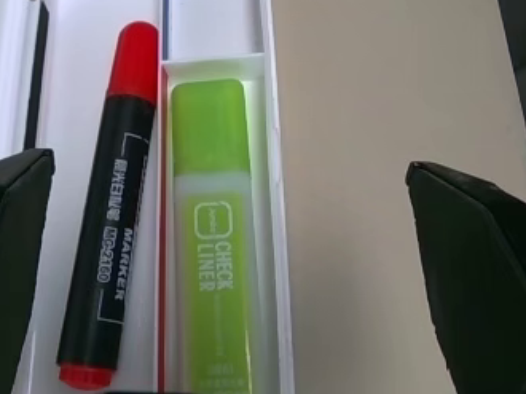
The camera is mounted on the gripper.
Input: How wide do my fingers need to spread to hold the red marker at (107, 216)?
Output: about 1.8 centimetres
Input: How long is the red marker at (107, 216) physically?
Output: about 12.6 centimetres
